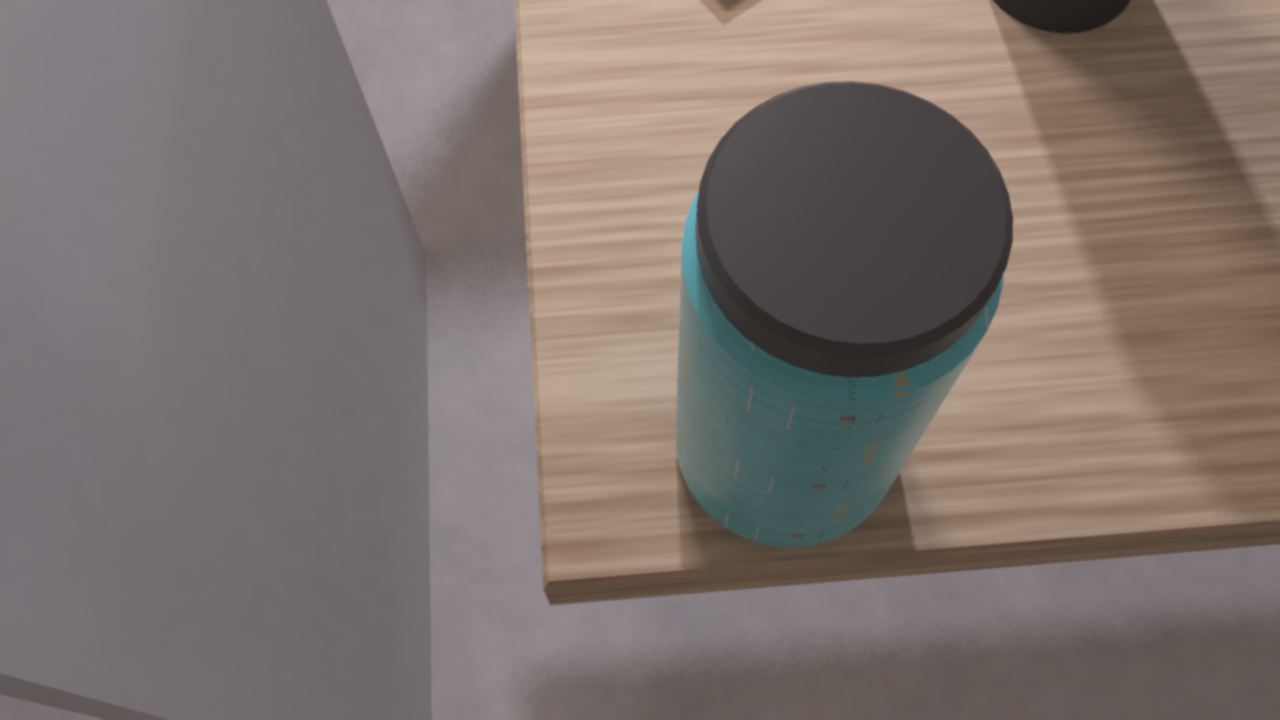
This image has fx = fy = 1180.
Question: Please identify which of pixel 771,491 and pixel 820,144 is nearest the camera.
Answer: Pixel 820,144

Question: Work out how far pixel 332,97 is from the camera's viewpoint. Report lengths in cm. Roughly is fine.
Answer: 90 centimetres

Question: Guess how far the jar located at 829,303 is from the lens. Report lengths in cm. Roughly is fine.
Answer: 23 centimetres

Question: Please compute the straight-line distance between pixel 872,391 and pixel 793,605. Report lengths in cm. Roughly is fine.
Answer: 92 centimetres

